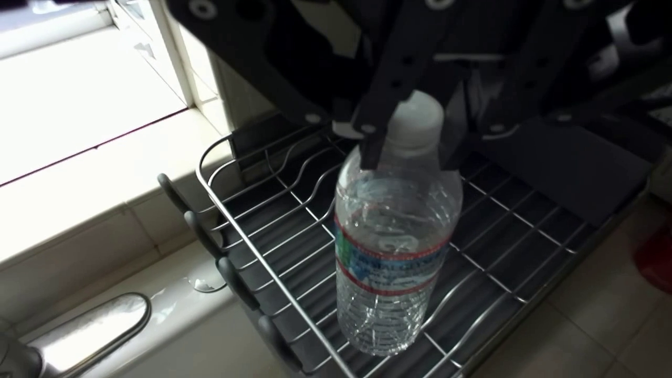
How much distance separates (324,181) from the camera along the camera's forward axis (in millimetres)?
483
